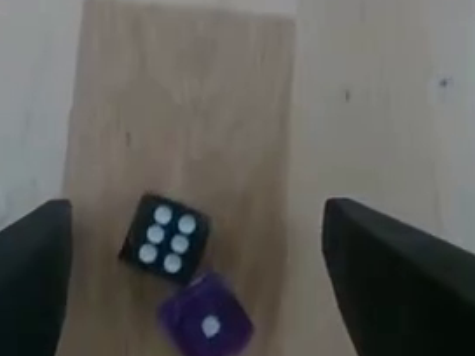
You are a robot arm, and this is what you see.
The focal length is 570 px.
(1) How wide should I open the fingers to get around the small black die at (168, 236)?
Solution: 1.4 centimeters.
